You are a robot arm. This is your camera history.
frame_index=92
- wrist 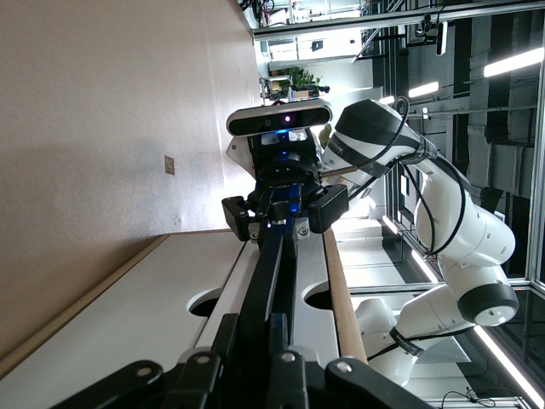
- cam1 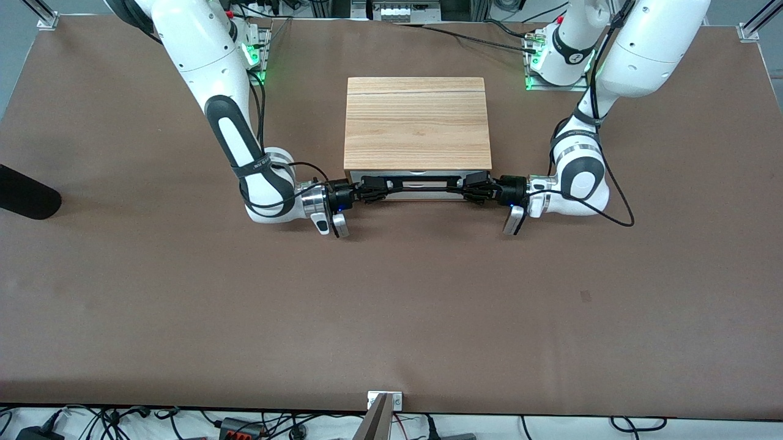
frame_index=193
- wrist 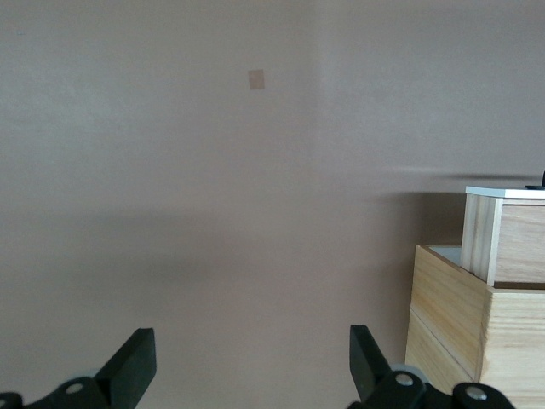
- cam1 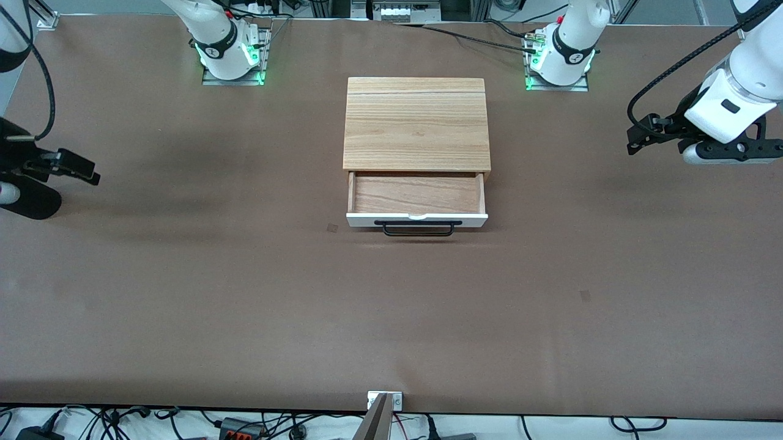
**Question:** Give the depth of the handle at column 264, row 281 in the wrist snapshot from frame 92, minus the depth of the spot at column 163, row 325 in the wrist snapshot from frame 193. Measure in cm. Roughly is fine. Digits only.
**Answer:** -41

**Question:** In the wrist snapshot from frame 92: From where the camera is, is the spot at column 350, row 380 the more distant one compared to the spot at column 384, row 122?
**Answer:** no

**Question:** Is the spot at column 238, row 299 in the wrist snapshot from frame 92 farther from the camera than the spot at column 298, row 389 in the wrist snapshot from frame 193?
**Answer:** no

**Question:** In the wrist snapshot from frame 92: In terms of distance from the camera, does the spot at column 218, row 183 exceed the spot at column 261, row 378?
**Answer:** yes

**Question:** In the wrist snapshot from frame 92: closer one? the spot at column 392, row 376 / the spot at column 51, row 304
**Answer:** spot at column 51, row 304

